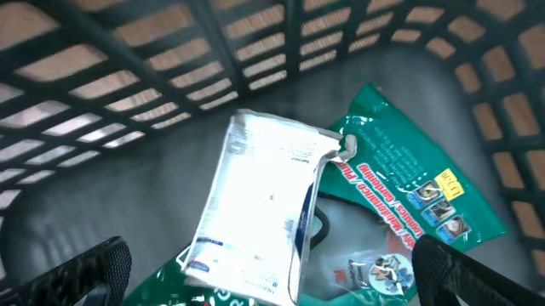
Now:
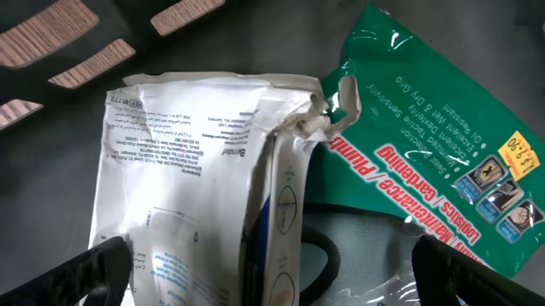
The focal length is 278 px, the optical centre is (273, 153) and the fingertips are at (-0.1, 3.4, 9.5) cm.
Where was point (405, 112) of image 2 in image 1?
[378, 147]
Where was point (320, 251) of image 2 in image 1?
[318, 220]
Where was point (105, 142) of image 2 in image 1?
[227, 142]
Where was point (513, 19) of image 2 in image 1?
[458, 100]
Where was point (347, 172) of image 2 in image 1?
[339, 176]
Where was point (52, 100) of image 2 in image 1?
[195, 114]
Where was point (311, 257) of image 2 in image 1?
[314, 222]
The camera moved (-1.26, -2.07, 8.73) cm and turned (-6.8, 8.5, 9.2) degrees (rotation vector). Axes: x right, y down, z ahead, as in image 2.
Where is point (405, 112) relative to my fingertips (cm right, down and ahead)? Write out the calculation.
In image 1: (378, 147)
Lens distortion: small
Corrected for the turn = (378, 147) rotated by (6.8, -8.5, -9.2) degrees = (329, 102)
Shift in x = 329 - 405 = -76 px
Pixels from centre = 329 - 273 = 56 px
Depth = (focal length * move right - pixels from centre * move ahead) / shift = (278 * (-1.26) - 56 * 8.73) / (-76) = (-350.28 - 488.88) / (-76) = -839.16 / (-76) = 11.0 cm
Right of the camera = (x - centre x) * depth / focal length = (405 - 273) * 11.0 / 278 = 5.2 cm
Down from the camera = (y - centre y) * depth / focal length = (112 - 153) * 11.0 / 278 = -1.6 cm
From the fingertips = (right, down, depth) - fingertips = (5.2, -1.6, 11.0) - (-0.1, 3.4, 9.5) = (5.3, -5.0, 1.5) cm
Between the fingers? no
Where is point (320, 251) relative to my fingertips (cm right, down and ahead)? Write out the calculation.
In image 1: (318, 220)
Lens distortion: small
Corrected for the turn = (318, 220) rotated by (6.8, -8.5, -9.2) degrees = (283, 181)
Shift in y = 181 - 251 = -70 px
Pixels from centre = 181 - 153 = 28 px
Depth = (focal length * move down - pixels from centre * move ahead) / shift = (278 * (-2.07) - 28 * 8.73) / (-70) = (-575.46 - 244.44) / (-70) = -819.9 / (-70) = 11.7 cm
Right of the camera = (x - centre x) * depth / focal length = (320 - 273) * 11.7 / 278 = 2.0 cm
Down from the camera = (y - centre y) * depth / focal length = (251 - 153) * 11.7 / 278 = 4.1 cm
From the fingertips = (right, down, depth) - fingertips = (2.0, 4.1, 11.7) - (-0.1, 3.4, 9.5) = (2.1, 0.7, 2.2) cm
Between the fingers? no
